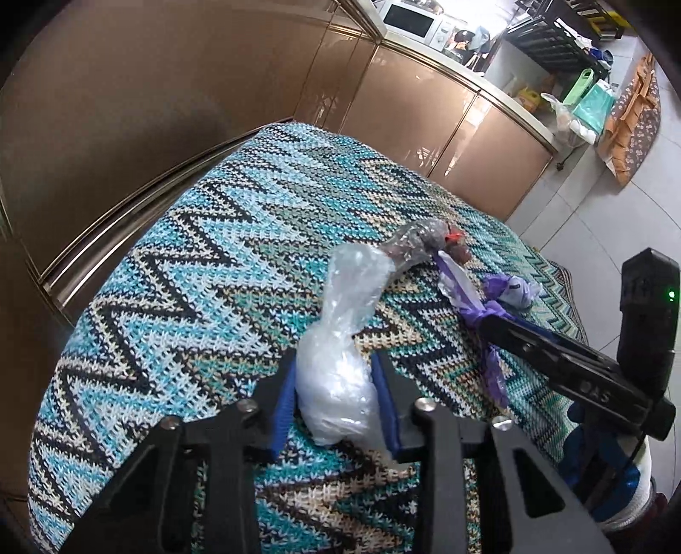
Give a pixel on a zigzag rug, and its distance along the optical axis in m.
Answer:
(192, 277), 0.132 m

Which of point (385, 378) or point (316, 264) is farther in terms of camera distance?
point (316, 264)

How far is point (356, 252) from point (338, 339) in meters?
0.045

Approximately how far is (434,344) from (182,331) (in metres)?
0.154

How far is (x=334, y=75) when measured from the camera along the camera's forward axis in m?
0.554

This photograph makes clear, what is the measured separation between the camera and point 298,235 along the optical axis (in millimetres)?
184

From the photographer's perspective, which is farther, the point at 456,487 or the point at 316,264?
the point at 316,264

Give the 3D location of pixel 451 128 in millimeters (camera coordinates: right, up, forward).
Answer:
(484, 669, 880)

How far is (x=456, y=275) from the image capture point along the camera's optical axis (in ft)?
0.635

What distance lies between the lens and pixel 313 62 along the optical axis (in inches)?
15.62

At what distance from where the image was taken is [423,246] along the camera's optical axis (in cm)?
18.7

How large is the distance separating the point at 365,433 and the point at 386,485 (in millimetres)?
39

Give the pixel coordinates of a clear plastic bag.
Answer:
(336, 341)

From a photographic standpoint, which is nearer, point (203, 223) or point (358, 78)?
point (203, 223)

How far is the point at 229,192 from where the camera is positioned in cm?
18.5

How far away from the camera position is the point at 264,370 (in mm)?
118

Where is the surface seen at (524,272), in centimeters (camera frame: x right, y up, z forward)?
(27.5, 2.1, 31.1)

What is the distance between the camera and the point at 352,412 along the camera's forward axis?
9.6cm

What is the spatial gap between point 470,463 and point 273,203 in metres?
0.232
